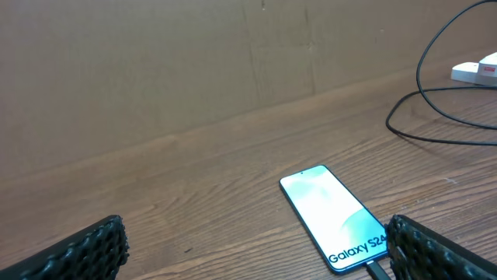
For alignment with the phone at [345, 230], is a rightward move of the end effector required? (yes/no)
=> yes
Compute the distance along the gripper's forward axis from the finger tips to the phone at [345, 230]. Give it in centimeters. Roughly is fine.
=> Measured along the approach axis, the fingertips are short of the phone at [345, 230] by 13 centimeters.
